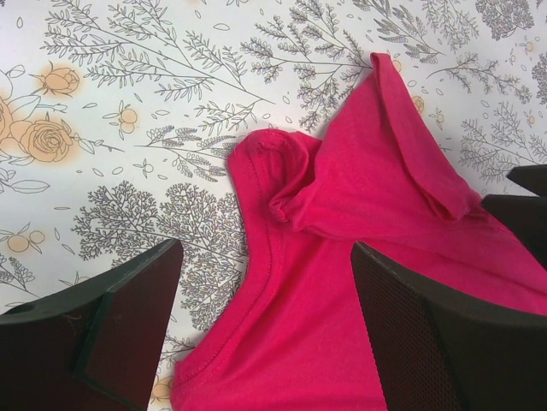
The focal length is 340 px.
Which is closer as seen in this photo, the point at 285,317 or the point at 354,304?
the point at 285,317

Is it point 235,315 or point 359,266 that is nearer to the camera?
point 359,266

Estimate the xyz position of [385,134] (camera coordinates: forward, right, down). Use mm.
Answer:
(276, 98, -62)

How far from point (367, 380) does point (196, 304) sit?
16.8 centimetres

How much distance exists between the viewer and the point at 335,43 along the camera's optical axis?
26.7 centimetres

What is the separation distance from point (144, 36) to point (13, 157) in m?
0.115

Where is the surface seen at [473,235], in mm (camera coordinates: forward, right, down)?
(303, 188, 25)

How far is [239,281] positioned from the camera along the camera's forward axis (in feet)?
0.828

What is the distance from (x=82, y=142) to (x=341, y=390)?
0.277 meters

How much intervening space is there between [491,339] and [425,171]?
0.251 m

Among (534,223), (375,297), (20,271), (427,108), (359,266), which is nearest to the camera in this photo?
(375,297)

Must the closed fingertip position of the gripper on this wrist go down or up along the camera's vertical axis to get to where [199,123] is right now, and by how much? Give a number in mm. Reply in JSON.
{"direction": "up", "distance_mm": 78}

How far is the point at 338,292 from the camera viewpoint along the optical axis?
27.3 cm

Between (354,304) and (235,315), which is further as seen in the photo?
(354,304)

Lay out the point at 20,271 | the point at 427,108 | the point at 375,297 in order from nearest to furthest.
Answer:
the point at 375,297 < the point at 20,271 < the point at 427,108

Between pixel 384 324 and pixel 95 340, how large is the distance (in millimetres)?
84

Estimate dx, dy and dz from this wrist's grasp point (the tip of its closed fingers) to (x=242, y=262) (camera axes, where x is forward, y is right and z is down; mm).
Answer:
(103, -17, 22)

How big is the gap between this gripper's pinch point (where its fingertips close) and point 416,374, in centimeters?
8.0

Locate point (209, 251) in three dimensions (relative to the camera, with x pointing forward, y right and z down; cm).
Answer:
(24.5, -4.2, 3.1)

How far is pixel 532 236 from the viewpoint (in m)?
0.244

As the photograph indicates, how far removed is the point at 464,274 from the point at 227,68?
27.7cm

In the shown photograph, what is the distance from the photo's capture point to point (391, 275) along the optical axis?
0.102m

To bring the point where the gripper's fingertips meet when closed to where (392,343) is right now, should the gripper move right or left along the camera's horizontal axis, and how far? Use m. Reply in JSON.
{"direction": "right", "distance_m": 0.039}

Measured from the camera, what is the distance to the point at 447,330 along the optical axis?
70mm

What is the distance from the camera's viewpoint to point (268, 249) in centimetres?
24.9

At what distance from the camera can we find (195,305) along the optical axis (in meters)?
0.243

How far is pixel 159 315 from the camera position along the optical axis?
123 mm
